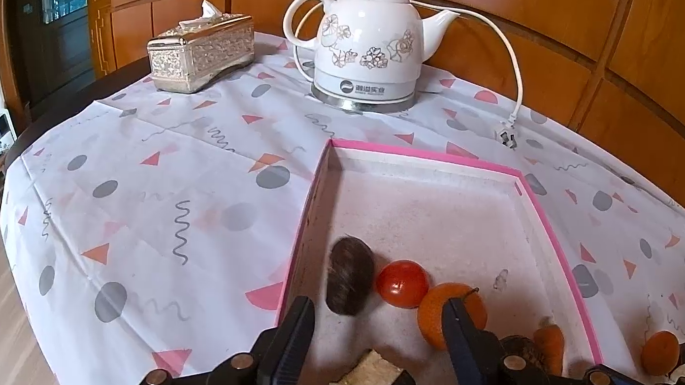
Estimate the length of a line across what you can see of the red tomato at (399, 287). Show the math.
True span ~ 2.7 cm
Endpoints: (389, 303), (416, 263)
Apparent span = sqrt((416 - 389)**2 + (303 - 263)**2) = 48 px
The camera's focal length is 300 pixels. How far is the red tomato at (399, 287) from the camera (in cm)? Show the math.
Distance from the camera = focal length * true span / apparent span = 300 * 2.7 / 48 = 16.9 cm
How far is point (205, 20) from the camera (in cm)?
34.5
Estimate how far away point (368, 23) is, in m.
0.300
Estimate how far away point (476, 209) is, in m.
0.259
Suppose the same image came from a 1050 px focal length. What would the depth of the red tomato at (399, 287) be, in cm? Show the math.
Distance from the camera = focal length * true span / apparent span = 1050 * 2.7 / 48 = 59.1 cm
